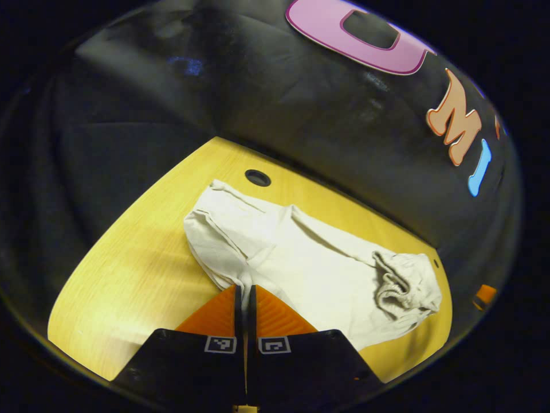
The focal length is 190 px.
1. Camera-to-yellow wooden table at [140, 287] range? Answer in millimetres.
105
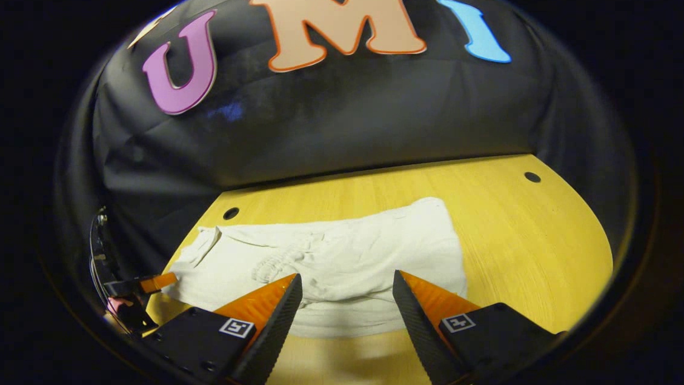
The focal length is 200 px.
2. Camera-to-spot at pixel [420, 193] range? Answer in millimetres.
434
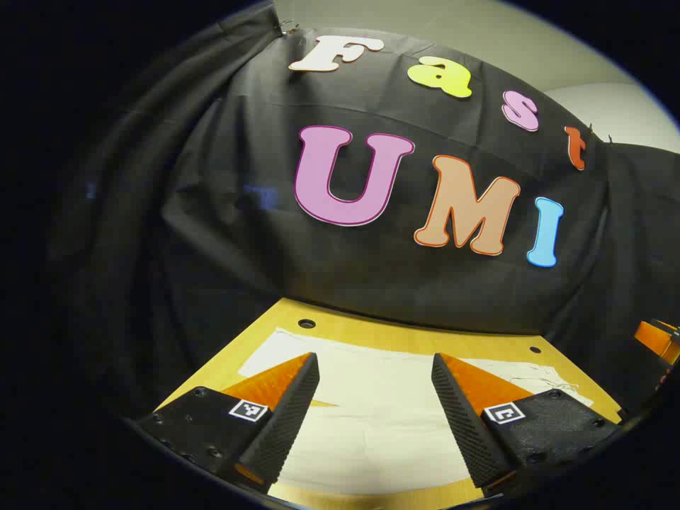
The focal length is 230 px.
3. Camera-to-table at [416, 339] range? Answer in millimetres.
564
